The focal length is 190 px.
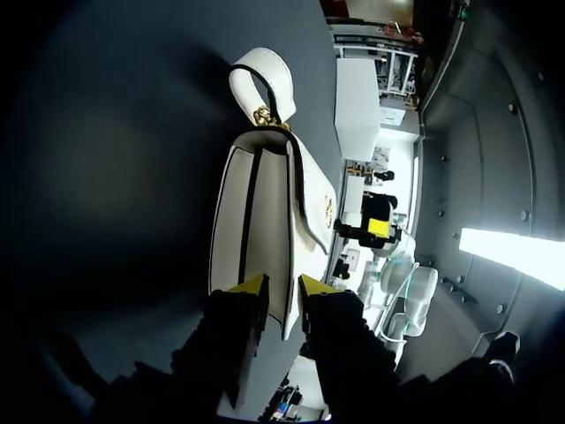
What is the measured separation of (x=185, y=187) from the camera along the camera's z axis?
94 mm

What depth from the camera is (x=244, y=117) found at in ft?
0.43

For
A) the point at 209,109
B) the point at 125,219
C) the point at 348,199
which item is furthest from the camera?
the point at 348,199

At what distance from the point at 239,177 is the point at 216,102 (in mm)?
54

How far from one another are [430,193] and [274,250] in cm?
537.4

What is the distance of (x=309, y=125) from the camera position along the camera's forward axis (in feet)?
0.96

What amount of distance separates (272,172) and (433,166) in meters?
5.52

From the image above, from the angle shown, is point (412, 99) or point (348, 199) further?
point (412, 99)

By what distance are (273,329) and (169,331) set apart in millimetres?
233

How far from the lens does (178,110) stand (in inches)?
3.03

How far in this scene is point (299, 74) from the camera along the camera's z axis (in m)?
0.22

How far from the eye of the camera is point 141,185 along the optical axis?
0.07m

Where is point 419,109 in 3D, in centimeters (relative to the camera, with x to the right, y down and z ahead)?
(378.3, -278.6, 352.3)

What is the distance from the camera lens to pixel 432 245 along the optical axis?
3396mm

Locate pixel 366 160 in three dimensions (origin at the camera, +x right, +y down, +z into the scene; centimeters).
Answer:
(39.0, -23.1, 77.9)

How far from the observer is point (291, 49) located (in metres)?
0.18

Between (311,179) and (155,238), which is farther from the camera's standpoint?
(311,179)

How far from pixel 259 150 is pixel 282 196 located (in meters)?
0.04

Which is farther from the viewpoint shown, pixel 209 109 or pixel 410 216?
pixel 410 216

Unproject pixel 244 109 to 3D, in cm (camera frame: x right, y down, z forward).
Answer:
(-2.8, -7.5, 12.3)

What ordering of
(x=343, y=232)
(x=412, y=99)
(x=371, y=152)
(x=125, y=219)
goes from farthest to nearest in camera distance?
(x=412, y=99) > (x=371, y=152) > (x=343, y=232) > (x=125, y=219)

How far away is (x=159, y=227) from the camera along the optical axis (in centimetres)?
8.0

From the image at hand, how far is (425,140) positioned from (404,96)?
1.61m
